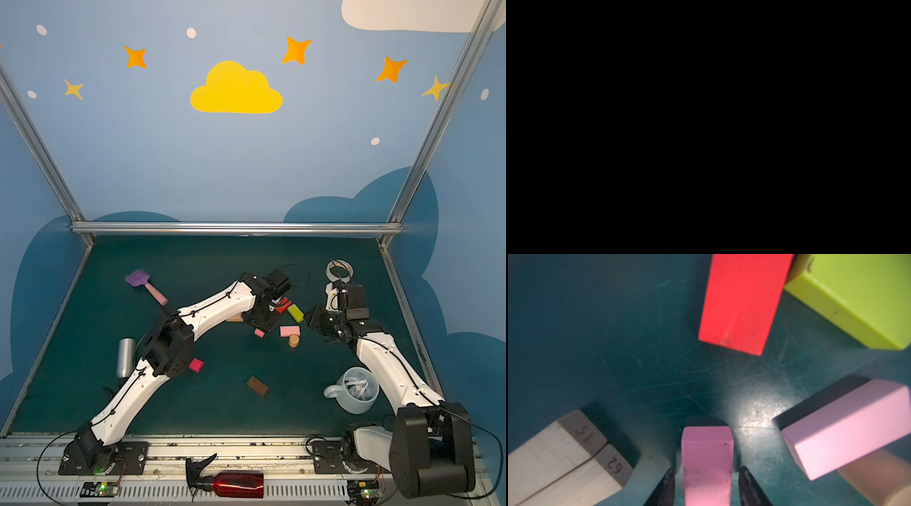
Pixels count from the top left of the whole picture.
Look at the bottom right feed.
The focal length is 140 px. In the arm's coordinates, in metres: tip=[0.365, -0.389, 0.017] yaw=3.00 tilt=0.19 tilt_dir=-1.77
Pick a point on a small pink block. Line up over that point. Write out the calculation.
Small pink block: at (707, 457)
Spot straight below the gripper: (706, 472)
Error right in the picture ≈ 0.001 m
Error up in the picture ≈ 0.020 m
Picture right, in the arm's axes = (cos(yaw), sin(yaw)) = (cos(3.00), sin(3.00)) = (-0.990, 0.141)
Picture up, in the arm's axes = (-sin(yaw), cos(yaw)) = (-0.141, -0.990)
Move = error right · picture right + error up · picture up = 0.001 · (-0.990, 0.141) + 0.020 · (-0.141, -0.990) = (-0.004, -0.020) m
New position = tip + move = (0.365, -0.389) + (-0.004, -0.020) = (0.361, -0.409) m
Length of the move = √((-0.004)² + (-0.020)²) = 0.02040 m
Lined up already (within 0.02 m)? 0.02040 ≥ 0.02, so no
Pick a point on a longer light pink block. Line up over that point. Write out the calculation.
Longer light pink block: at (848, 426)
Spot straight below the gripper: (706, 472)
Error right in the picture ≈ 0.077 m
Error up in the picture ≈ 0.036 m
Picture right, in the arm's axes = (cos(yaw), sin(yaw)) = (cos(3.00), sin(3.00)) = (-0.990, 0.141)
Picture up, in the arm's axes = (-sin(yaw), cos(yaw)) = (-0.141, -0.990)
Move = error right · picture right + error up · picture up = 0.077 · (-0.990, 0.141) + 0.036 · (-0.141, -0.990) = (-0.081, -0.025) m
New position = tip + move = (0.365, -0.389) + (-0.081, -0.025) = (0.284, -0.414) m
Length of the move = √((-0.081)² + (-0.025)²) = 0.085 m
Lined up already (within 0.02 m)? 0.085 ≥ 0.02, so no
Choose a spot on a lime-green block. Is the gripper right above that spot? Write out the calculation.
Lime-green block: at (852, 297)
Spot straight below the gripper: (706, 472)
Error right in the picture ≈ 0.060 m
Error up in the picture ≈ 0.093 m
Picture right, in the arm's axes = (cos(yaw), sin(yaw)) = (cos(3.00), sin(3.00)) = (-0.990, 0.141)
Picture up, in the arm's axes = (-sin(yaw), cos(yaw)) = (-0.141, -0.990)
Move = error right · picture right + error up · picture up = 0.060 · (-0.990, 0.141) + 0.093 · (-0.141, -0.990) = (-0.073, -0.084) m
New position = tip + move = (0.365, -0.389) + (-0.073, -0.084) = (0.292, -0.473) m
Length of the move = √((-0.073)² + (-0.084)²) = 0.111 m
Lined up (within 0.02 m)? 0.111 ≥ 0.02, so no
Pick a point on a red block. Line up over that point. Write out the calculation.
Red block: at (741, 301)
Spot straight below the gripper: (706, 472)
Error right in the picture ≈ 0.014 m
Error up in the picture ≈ 0.091 m
Picture right, in the arm's axes = (cos(yaw), sin(yaw)) = (cos(3.00), sin(3.00)) = (-0.990, 0.141)
Picture up, in the arm's axes = (-sin(yaw), cos(yaw)) = (-0.141, -0.990)
Move = error right · picture right + error up · picture up = 0.014 · (-0.990, 0.141) + 0.091 · (-0.141, -0.990) = (-0.027, -0.088) m
New position = tip + move = (0.365, -0.389) + (-0.027, -0.088) = (0.338, -0.477) m
Length of the move = √((-0.027)² + (-0.088)²) = 0.092 m
Lined up already (within 0.02 m)? 0.092 ≥ 0.02, so no
